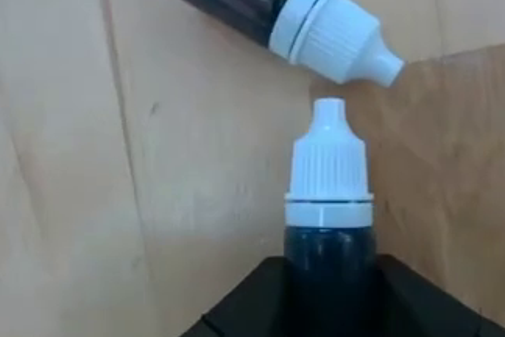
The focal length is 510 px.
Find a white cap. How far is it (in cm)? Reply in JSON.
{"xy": [331, 197], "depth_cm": 9.4}
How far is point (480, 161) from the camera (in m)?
0.11
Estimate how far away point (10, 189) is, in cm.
11.8
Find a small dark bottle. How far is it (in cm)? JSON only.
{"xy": [331, 248], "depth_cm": 9.2}
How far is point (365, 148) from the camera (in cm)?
11.0
